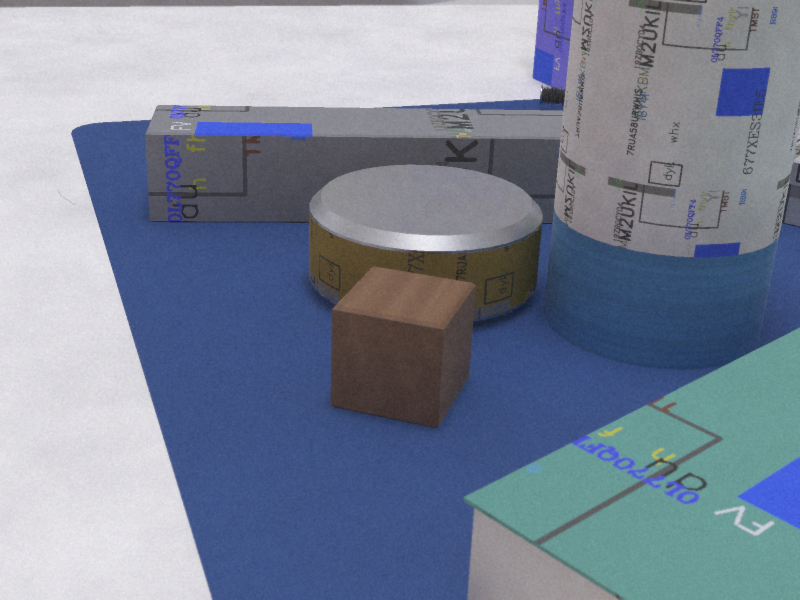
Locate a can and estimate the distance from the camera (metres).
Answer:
[427,232], 0.385 metres

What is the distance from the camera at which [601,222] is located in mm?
367

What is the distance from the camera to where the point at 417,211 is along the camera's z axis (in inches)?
15.89

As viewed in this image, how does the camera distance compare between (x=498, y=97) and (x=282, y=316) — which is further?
(x=498, y=97)

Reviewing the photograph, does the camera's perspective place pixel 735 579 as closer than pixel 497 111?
Yes

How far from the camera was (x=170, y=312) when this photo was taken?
1.320 ft

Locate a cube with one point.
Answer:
(402, 345)

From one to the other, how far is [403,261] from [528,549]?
160 mm

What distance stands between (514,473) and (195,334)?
16.3 centimetres

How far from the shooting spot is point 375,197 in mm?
415

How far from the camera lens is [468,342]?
1.166 ft

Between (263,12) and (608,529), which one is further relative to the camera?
(263,12)

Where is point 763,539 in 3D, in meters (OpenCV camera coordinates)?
(0.075, 0.050, 0.238)

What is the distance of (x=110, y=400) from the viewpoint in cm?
34.6

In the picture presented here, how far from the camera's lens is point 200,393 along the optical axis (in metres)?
0.351

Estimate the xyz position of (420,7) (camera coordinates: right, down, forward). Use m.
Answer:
(0.017, -0.246, 0.964)

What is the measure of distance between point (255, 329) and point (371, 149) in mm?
117

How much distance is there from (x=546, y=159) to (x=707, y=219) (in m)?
0.138

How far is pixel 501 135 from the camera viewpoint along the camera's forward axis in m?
0.481
